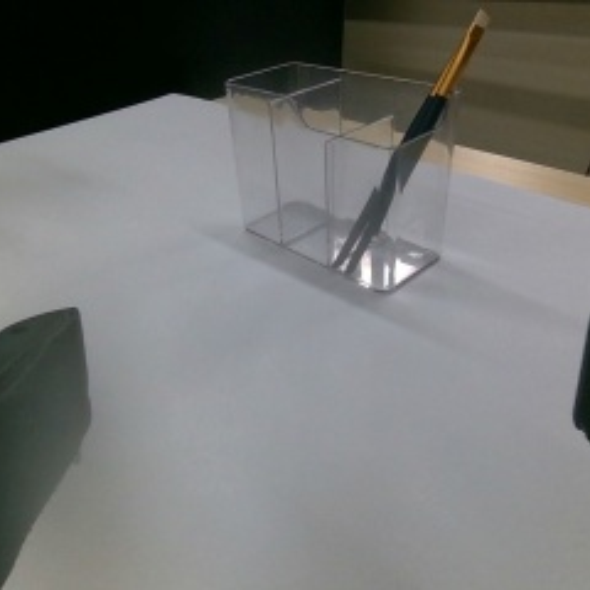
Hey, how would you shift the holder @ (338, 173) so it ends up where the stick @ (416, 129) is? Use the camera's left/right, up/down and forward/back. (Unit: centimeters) 4.1 centimetres to the right, 2.3 centimetres up, 0.1 centimetres back
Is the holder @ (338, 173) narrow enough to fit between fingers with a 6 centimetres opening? No
